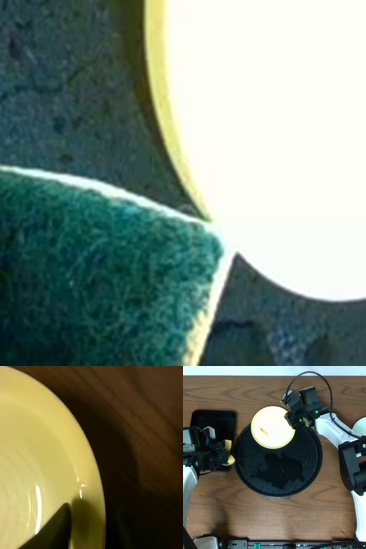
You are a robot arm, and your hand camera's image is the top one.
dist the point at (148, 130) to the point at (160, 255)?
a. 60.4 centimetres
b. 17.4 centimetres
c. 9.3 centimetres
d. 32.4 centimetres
b. 17.4 centimetres
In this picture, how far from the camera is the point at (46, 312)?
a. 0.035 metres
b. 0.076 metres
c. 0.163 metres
b. 0.076 metres
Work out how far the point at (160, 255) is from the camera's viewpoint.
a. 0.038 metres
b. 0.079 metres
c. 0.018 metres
b. 0.079 metres
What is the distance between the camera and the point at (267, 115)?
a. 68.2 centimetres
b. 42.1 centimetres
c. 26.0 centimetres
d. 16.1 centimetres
c. 26.0 centimetres
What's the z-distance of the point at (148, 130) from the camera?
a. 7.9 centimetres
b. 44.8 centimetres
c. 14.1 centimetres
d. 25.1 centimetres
d. 25.1 centimetres
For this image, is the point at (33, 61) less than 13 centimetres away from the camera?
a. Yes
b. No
b. No
